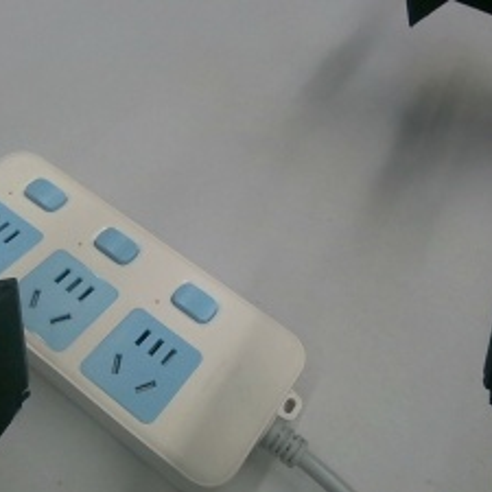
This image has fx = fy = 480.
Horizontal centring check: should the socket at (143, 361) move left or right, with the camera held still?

right

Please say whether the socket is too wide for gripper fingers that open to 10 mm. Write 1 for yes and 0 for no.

1

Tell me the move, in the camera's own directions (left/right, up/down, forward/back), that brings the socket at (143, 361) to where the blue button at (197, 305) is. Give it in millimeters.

right: 20, then up: 20, then forward: 15

